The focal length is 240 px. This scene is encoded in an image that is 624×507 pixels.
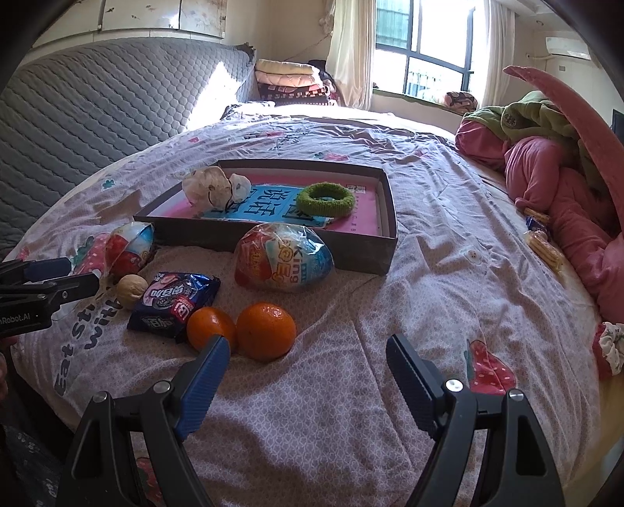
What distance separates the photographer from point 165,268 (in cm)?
21.1

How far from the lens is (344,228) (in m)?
0.259

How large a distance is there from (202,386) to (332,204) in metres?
0.226

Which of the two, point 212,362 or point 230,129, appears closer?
point 212,362

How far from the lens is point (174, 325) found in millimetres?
151

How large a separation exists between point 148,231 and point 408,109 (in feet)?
9.748

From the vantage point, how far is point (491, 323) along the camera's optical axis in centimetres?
17.0

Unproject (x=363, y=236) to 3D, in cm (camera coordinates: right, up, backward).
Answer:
(4.5, 3.0, -19.4)

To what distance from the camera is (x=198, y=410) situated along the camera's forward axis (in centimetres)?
7.0

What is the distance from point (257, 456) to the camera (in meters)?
0.102

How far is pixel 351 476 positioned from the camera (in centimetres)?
9.4

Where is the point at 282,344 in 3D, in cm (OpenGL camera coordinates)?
(-1.8, -4.5, -14.7)

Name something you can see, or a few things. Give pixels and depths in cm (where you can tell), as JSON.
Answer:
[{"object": "white scrunchie", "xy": [215, 187], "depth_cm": 25.8}, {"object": "green hair ring", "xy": [325, 200]}, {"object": "walnut", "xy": [132, 291], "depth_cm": 16.9}, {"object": "grey shallow box", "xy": [351, 250], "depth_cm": 20.5}, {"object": "blue cookie packet", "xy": [176, 306], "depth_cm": 15.4}]

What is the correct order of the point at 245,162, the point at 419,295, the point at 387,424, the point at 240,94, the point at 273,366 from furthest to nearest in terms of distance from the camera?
the point at 240,94, the point at 245,162, the point at 419,295, the point at 273,366, the point at 387,424

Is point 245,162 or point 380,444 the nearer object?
point 380,444

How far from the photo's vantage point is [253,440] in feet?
0.357

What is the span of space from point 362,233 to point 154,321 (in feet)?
0.710

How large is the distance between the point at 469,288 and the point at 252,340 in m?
0.211
